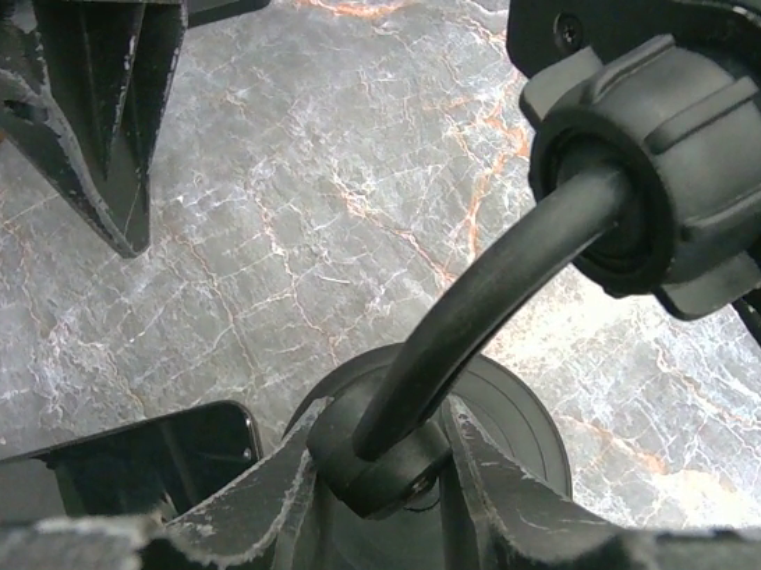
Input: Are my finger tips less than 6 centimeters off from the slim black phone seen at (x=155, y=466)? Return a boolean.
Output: false
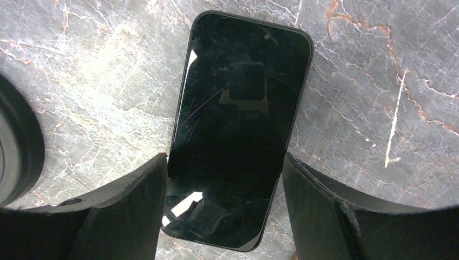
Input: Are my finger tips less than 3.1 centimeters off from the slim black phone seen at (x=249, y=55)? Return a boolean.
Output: false
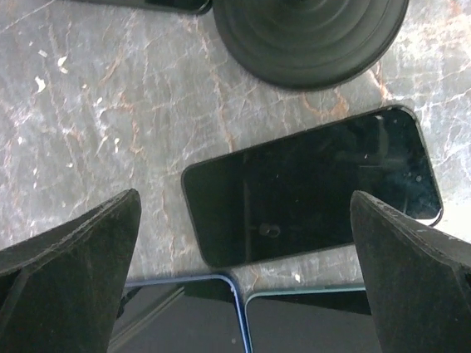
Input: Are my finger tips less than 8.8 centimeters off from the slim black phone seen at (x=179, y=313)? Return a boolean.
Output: false
